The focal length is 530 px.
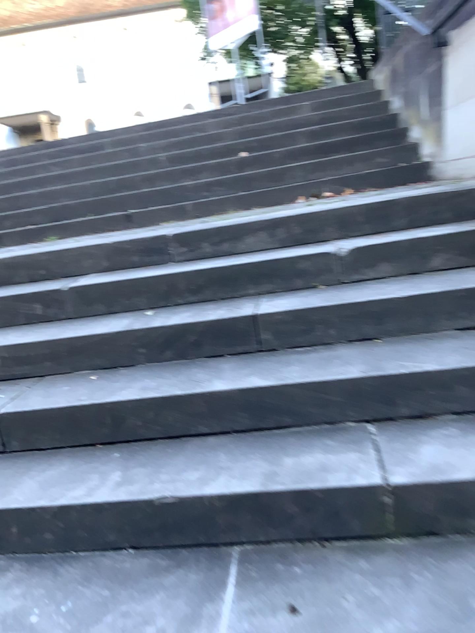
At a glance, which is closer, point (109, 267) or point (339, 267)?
point (339, 267)

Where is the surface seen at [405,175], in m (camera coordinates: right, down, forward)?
(1.14, -0.90, 3.57)

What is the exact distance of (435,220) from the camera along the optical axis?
7.31 ft

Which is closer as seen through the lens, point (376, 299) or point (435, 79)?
point (376, 299)

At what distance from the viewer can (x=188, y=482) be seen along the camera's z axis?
1395 mm

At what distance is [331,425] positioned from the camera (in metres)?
1.58

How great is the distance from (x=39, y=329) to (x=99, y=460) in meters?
0.80

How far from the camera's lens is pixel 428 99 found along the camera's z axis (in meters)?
3.95

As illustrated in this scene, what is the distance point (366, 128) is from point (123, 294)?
311cm

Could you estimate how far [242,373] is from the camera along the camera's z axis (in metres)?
1.74

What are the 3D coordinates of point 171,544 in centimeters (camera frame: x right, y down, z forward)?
(-17, 61, 136)

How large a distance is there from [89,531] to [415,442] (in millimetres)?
899

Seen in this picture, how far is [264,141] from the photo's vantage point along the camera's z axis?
4793 mm

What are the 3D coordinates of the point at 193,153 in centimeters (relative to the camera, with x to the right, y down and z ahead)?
(-41, -147, 496)

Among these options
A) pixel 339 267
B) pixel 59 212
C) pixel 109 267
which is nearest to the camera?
pixel 339 267

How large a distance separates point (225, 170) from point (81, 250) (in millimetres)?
2094

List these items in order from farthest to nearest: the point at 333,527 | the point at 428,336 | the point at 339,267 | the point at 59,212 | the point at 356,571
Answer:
1. the point at 59,212
2. the point at 339,267
3. the point at 428,336
4. the point at 333,527
5. the point at 356,571

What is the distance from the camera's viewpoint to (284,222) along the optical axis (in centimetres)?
248

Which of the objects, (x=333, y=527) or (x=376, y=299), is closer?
(x=333, y=527)

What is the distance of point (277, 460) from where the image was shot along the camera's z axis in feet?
4.73

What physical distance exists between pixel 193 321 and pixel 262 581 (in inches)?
37.6

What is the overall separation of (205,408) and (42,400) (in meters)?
0.60

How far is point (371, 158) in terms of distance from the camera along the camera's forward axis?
412 centimetres
